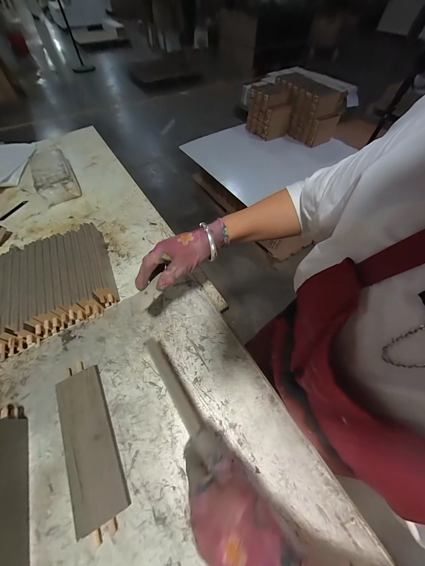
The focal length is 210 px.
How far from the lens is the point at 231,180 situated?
1.605 meters

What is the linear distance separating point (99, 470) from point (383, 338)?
394 mm

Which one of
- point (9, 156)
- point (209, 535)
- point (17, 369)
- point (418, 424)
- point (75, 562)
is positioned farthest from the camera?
point (9, 156)

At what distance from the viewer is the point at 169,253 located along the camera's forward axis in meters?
0.328

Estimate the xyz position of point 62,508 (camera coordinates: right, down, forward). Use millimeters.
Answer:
(-205, 308, 301)

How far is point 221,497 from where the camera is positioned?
0.734 feet

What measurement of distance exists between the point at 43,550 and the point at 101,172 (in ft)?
2.934

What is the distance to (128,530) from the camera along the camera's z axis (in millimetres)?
290

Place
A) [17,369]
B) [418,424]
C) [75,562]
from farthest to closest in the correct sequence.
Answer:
[17,369]
[75,562]
[418,424]

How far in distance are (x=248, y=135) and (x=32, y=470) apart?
197.7 cm

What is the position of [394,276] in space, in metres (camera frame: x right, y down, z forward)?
(0.149, -0.006, 0.176)

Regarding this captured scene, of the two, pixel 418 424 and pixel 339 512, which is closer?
pixel 418 424

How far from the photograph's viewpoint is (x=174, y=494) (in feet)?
1.010

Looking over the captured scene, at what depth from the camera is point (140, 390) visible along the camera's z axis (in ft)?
1.228

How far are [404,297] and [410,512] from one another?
166mm

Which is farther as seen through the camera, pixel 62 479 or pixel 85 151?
pixel 85 151

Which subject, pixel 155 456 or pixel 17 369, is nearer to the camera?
pixel 155 456

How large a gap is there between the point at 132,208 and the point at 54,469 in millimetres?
595

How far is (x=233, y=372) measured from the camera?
38.7 cm

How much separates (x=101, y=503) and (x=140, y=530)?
62mm

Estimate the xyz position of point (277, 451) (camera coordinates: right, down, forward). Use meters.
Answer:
(0.098, 0.254, 0.331)

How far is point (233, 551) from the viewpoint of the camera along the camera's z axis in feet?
0.651

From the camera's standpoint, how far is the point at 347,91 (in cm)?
165.0
